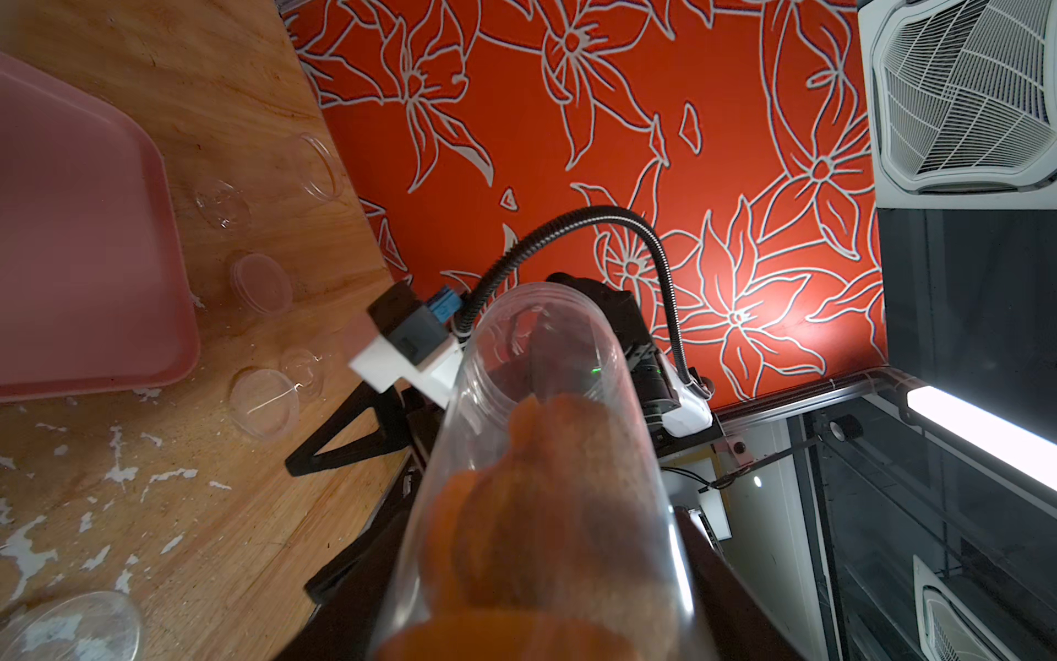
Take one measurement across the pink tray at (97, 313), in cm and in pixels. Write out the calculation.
Physical size ≈ 22.1 cm
Opposite edges: (99, 100), (99, 391)
Apparent size = 391 − 100 = 291 px
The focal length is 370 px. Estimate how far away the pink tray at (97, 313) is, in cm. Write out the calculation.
Distance from the camera = focal length × physical size ÷ apparent size = 370 × 22.1 ÷ 291 = 28.1 cm
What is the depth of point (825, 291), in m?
0.767
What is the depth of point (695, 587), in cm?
7.1
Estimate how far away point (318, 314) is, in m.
0.483
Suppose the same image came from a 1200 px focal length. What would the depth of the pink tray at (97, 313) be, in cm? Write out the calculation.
Distance from the camera = focal length × physical size ÷ apparent size = 1200 × 22.1 ÷ 291 = 91.1 cm
